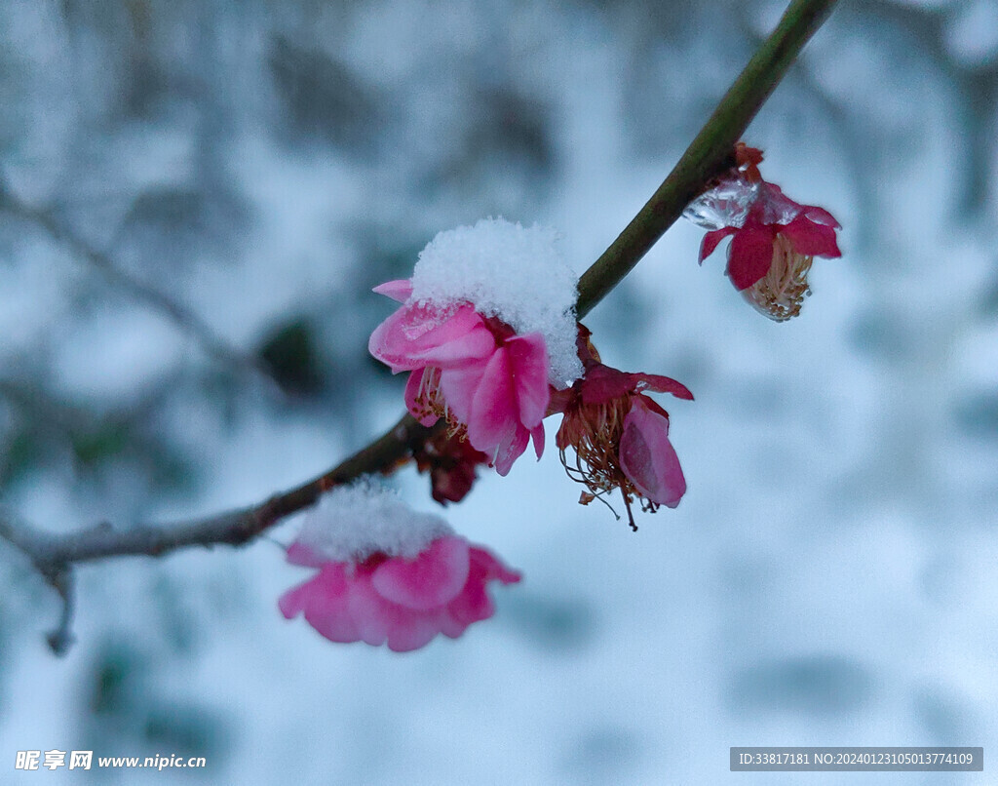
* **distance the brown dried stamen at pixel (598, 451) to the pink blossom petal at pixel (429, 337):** 2 cm
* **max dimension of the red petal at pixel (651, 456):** 1 cm
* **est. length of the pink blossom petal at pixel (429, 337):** 1 cm
